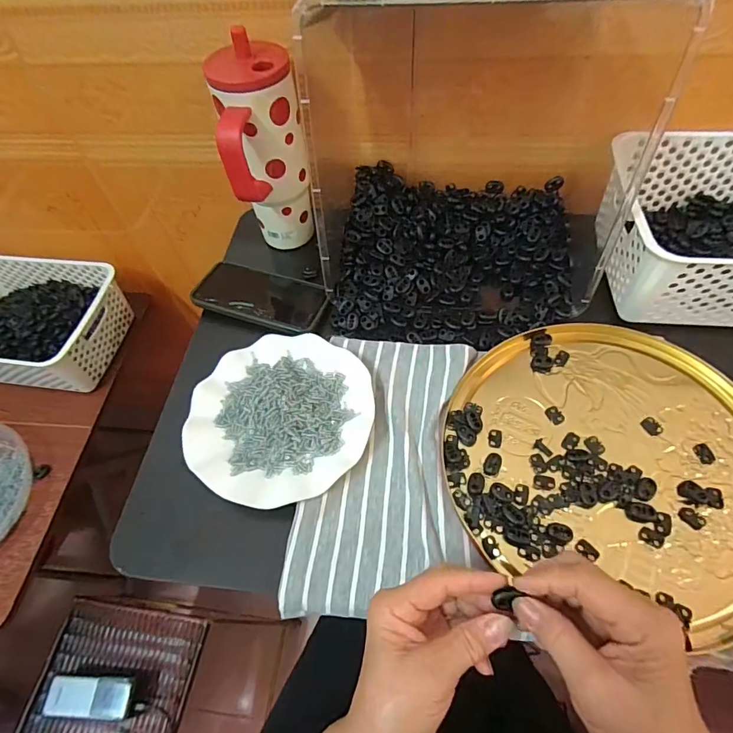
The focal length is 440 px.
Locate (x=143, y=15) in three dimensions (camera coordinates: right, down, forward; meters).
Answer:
(-0.236, -0.372, 0.468)

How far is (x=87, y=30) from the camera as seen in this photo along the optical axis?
48.2 centimetres

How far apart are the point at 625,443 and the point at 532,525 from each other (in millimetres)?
125

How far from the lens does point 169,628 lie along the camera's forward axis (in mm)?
733

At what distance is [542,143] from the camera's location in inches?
20.32

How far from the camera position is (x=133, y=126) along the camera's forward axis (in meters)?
0.581

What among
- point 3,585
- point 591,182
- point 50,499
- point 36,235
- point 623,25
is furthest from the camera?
point 36,235

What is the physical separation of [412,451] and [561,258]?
28.6cm

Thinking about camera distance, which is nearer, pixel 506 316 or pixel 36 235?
pixel 506 316

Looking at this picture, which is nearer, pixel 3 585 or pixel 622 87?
pixel 622 87

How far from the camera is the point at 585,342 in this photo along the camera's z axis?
0.480m

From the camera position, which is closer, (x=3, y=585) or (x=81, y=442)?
(x=3, y=585)

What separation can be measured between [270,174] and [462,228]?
0.774 feet

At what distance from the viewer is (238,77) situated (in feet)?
1.411

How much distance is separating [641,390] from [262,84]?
18.87 inches

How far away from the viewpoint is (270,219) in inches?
21.95

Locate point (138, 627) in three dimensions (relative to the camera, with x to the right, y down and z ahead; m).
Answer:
(-0.379, 0.433, 0.734)

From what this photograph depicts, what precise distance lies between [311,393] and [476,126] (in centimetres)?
36.1

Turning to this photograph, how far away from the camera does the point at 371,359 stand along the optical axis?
0.487m

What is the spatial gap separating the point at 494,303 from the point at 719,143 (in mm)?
308

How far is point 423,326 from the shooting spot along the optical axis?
19.90 inches

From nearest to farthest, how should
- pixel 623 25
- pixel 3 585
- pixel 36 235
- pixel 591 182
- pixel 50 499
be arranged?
pixel 623 25
pixel 591 182
pixel 3 585
pixel 50 499
pixel 36 235

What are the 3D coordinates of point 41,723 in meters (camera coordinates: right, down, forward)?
(-0.501, 0.551, 0.682)
